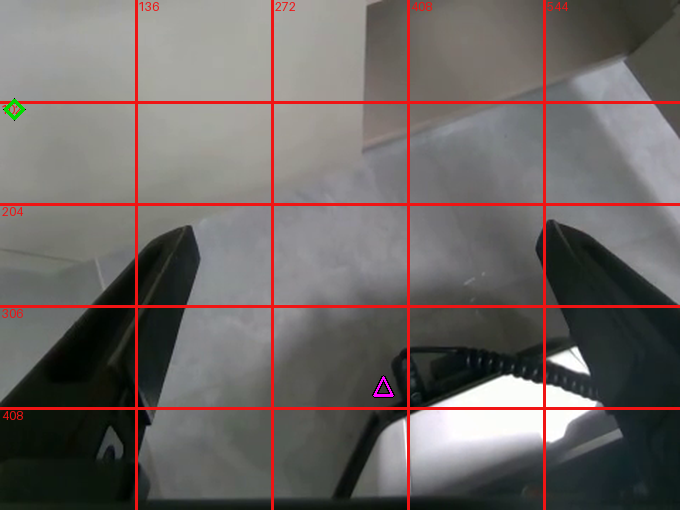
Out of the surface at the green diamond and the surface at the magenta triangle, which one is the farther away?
The surface at the magenta triangle is further.
